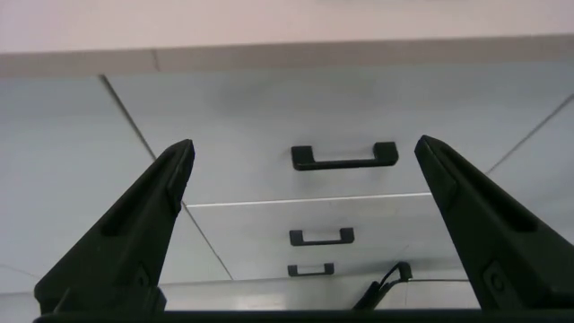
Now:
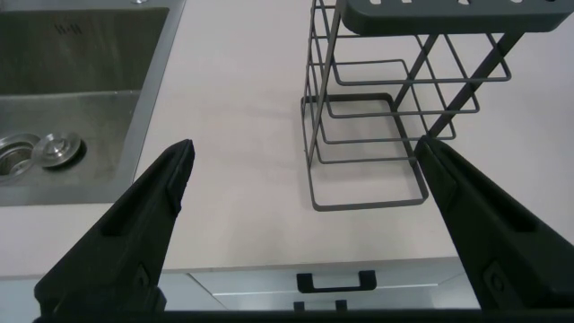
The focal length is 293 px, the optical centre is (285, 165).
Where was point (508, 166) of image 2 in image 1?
out of view
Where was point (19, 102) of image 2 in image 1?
out of view
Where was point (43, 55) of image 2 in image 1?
out of view
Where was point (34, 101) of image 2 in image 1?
out of view
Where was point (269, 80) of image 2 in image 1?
out of view
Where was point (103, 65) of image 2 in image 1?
out of view
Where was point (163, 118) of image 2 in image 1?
out of view
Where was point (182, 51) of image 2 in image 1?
out of view
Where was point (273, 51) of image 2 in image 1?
out of view
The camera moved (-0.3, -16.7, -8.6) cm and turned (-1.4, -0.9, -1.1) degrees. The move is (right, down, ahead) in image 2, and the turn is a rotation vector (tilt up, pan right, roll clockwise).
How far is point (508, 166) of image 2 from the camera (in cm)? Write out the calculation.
Match in image 1: out of view, so can't triangulate
Depth by eye ≈ 33.1 cm
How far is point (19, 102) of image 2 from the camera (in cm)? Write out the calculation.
Match in image 1: out of view, so can't triangulate
Depth by eye ≈ 61.7 cm
